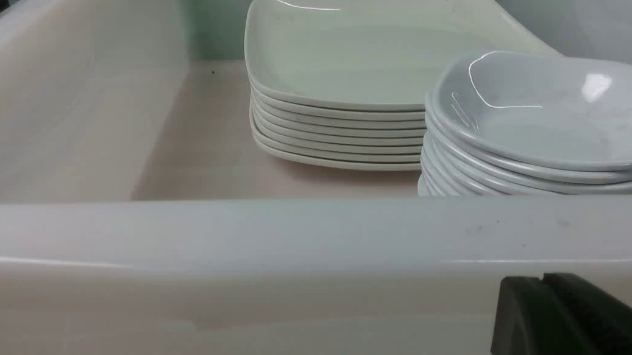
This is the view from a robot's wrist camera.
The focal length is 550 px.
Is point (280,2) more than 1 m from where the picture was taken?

No

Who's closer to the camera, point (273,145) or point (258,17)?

I'd say point (273,145).

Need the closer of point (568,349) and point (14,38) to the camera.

Point (568,349) is in front.

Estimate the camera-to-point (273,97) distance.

Close to 0.368 m.

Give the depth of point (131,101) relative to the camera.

About 0.432 m.

